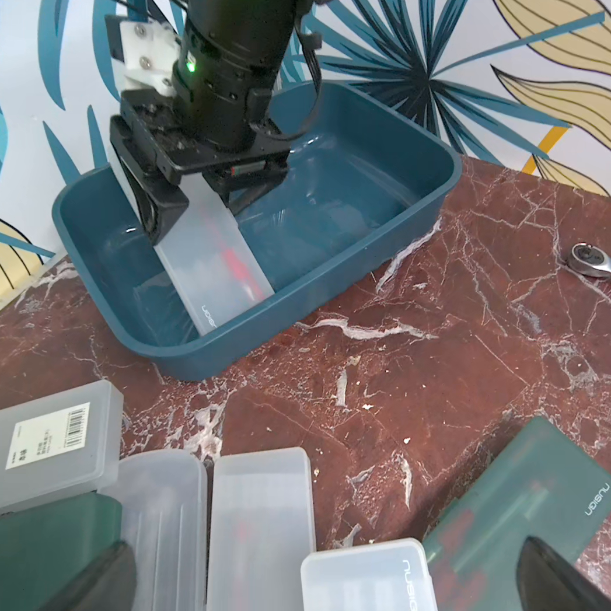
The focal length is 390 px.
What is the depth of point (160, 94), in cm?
26.5
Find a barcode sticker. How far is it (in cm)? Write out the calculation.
Pixel: (50, 434)
Edges: (10, 447), (87, 424)
Span in the image = √((87 − 10)² + (447 − 424)²) = 80 px
Actual span ≈ 5.6 cm
Depth = focal length × actual span ÷ span in the image = 390 × 5.6 ÷ 80 = 27.3 cm
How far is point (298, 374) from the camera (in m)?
0.35
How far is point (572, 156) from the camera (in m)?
0.51
